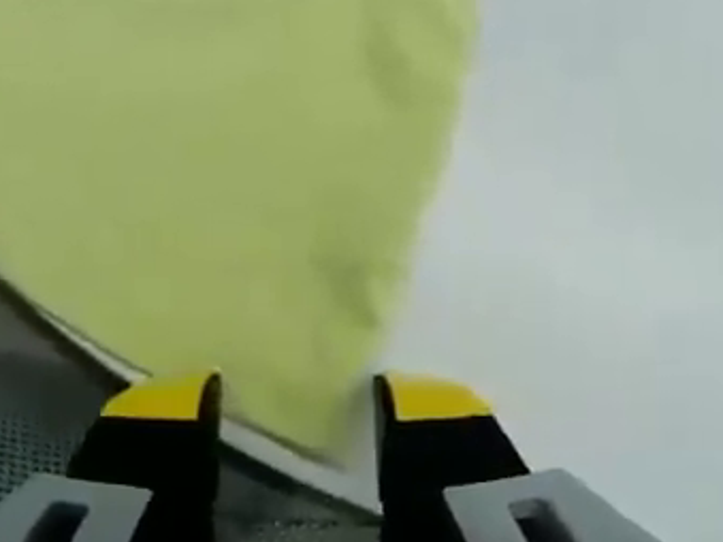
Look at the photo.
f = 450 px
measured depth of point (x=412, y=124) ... 5.8 inches.
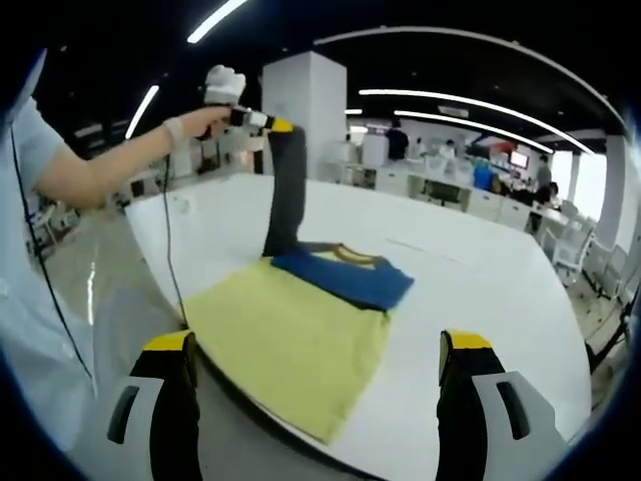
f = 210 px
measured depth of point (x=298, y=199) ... 18.6 inches.
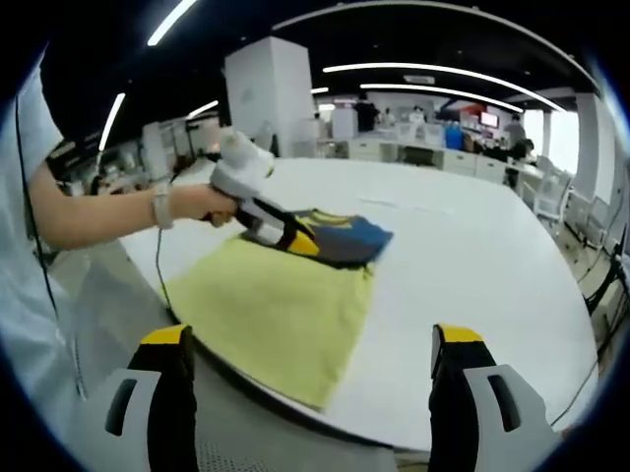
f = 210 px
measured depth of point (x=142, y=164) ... 163.4 inches.
